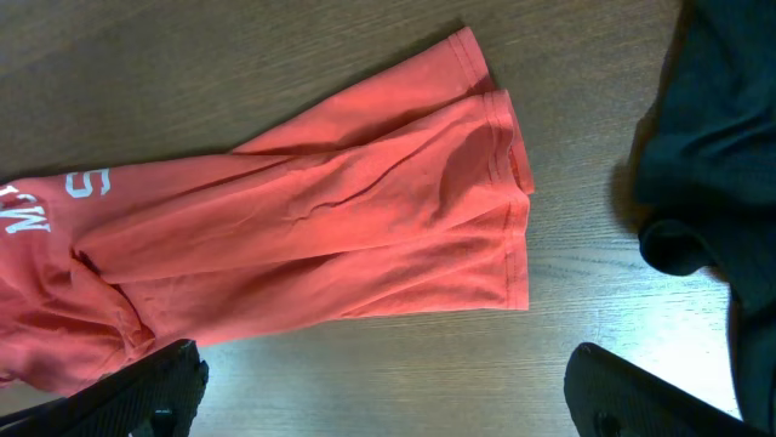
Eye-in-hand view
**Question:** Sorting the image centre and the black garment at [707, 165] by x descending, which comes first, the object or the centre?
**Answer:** the object

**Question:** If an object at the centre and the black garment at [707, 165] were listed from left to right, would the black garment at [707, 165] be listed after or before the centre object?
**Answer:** after

